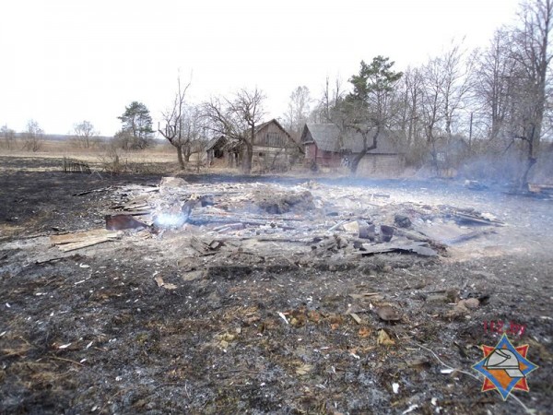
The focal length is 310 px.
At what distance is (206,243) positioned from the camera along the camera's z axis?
22.5 ft

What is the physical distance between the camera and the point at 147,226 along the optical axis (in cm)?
845

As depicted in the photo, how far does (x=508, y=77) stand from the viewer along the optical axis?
16688 mm

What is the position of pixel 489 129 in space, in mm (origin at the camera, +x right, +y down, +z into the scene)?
(14058, -5131, 20422)

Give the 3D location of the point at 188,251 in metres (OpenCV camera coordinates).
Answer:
(-1.85, 0.92, 6.51)

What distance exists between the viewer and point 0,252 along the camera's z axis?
21.5 ft

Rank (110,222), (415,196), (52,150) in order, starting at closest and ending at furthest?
(110,222) → (415,196) → (52,150)

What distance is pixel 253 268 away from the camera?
5.48 meters

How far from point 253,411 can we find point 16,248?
6937 mm

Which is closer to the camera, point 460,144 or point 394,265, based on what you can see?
point 394,265

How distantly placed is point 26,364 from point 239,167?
84.1 feet

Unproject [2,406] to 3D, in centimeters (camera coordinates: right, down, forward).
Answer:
(-233, 169, 263)

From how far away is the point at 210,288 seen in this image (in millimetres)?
4852

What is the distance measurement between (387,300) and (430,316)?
23.8 inches

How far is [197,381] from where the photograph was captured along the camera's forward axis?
2947 mm

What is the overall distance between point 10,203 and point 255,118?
56.6ft

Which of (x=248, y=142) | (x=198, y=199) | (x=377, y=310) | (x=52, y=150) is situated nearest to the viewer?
(x=377, y=310)

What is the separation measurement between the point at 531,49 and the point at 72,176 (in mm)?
27825

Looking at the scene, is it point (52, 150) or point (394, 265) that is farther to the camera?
point (52, 150)

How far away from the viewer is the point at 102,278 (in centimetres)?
514

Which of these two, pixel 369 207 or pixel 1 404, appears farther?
pixel 369 207

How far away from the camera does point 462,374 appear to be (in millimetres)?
2910

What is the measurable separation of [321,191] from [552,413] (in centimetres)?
1262
